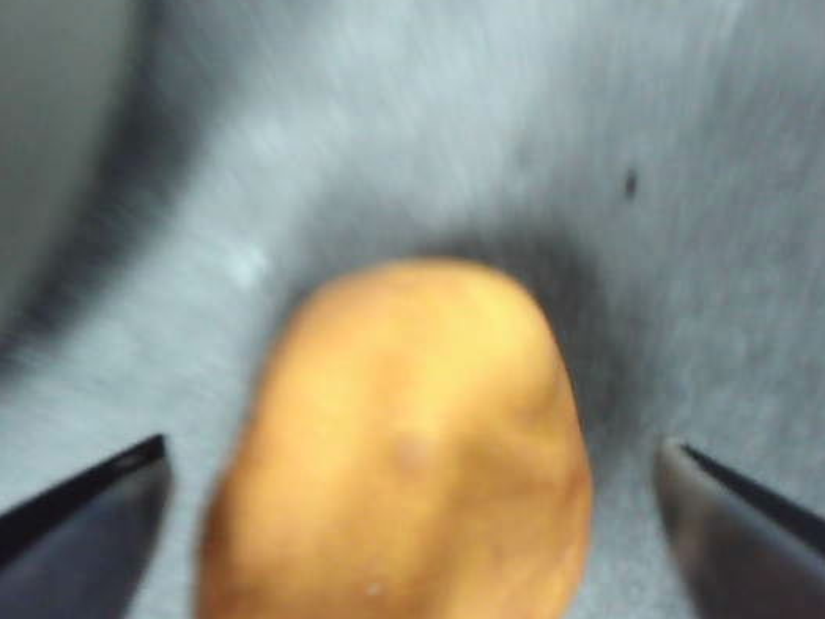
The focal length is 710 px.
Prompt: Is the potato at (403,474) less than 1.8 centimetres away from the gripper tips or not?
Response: No.

